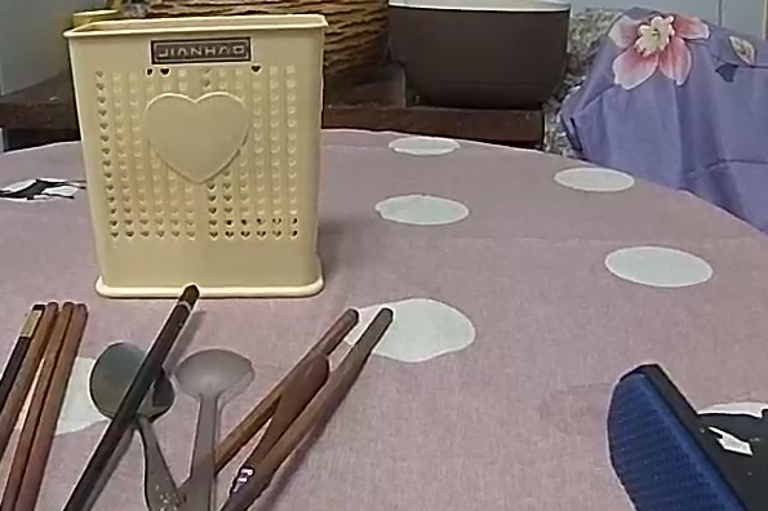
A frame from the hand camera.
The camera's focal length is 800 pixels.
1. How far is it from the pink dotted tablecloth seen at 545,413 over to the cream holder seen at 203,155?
22.6 cm
